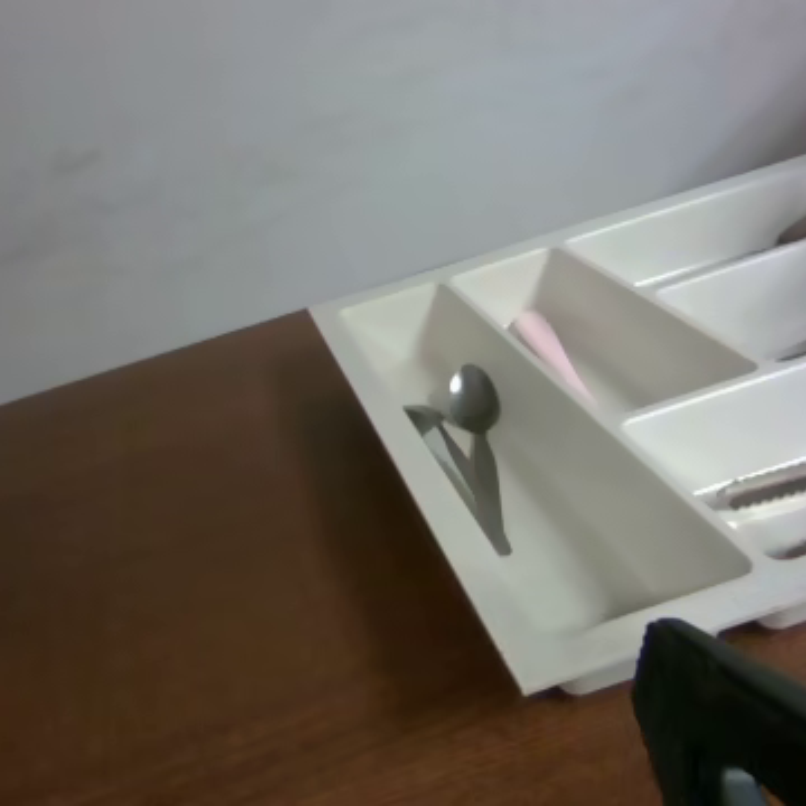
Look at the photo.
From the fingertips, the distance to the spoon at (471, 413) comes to 0.344 metres.
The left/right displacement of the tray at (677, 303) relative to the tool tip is 0.217 metres right.
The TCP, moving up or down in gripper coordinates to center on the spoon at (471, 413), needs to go 0.118 metres down.
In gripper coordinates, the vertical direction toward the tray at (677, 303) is down.
